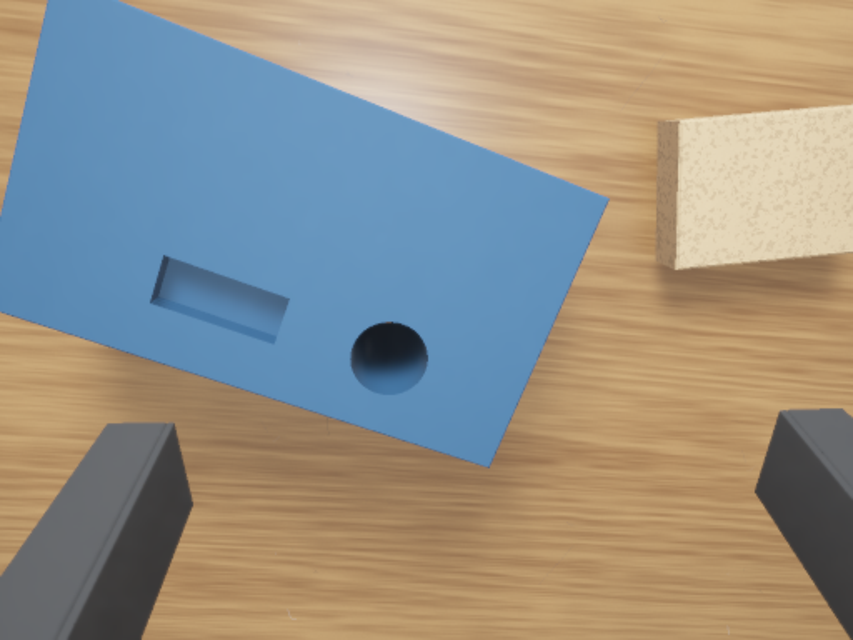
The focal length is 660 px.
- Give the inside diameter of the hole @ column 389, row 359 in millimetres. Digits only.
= 19
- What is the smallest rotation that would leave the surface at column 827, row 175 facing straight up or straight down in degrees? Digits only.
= 0
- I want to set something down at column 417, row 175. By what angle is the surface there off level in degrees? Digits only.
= 0
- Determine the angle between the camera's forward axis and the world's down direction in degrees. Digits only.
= 17
